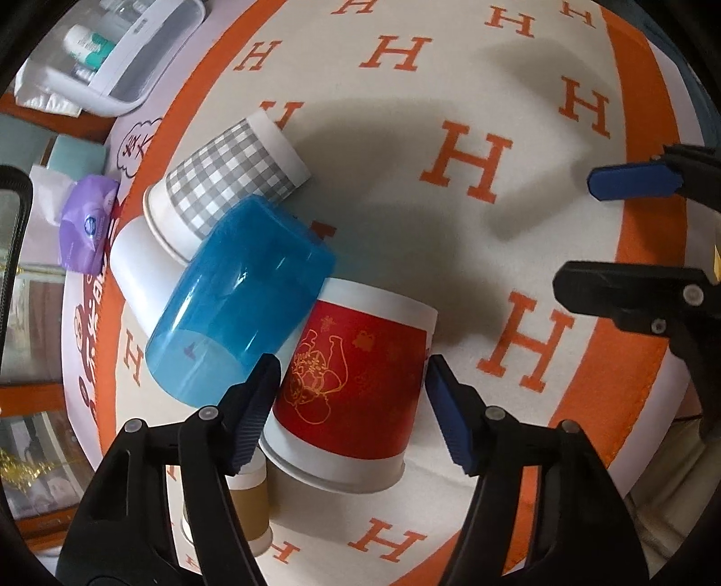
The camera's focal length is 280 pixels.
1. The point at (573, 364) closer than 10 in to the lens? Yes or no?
Yes.
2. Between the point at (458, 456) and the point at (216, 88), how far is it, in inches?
14 in.
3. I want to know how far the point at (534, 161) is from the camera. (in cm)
13 cm.
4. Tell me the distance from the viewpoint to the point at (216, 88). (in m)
0.22 m.
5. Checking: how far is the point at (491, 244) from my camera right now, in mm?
137 mm.
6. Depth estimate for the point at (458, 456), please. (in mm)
71 mm.
